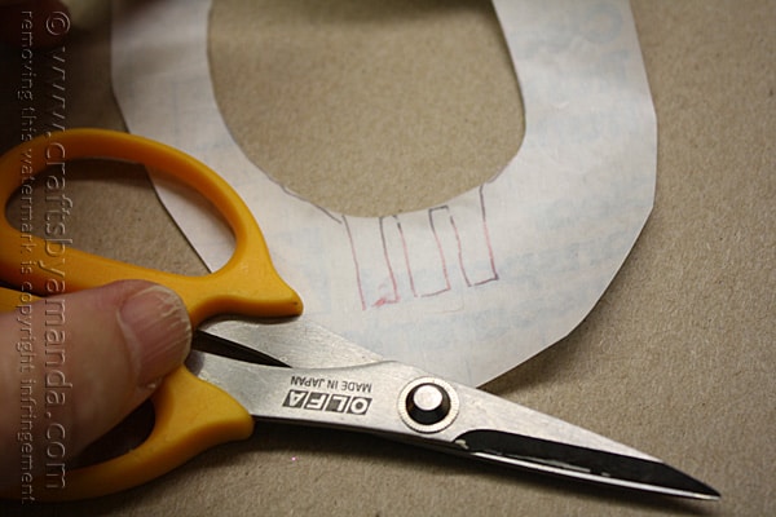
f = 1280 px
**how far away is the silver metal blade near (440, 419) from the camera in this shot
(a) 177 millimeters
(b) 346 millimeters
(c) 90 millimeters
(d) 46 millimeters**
a

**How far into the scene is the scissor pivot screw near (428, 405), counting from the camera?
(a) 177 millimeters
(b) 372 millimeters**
a

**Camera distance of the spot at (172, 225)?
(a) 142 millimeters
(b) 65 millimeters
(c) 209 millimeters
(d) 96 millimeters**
c

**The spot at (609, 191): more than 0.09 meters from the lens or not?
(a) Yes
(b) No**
a

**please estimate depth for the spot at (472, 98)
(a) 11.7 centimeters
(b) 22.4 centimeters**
b

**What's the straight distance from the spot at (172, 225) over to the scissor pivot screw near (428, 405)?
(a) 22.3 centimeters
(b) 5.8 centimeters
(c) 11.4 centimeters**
b

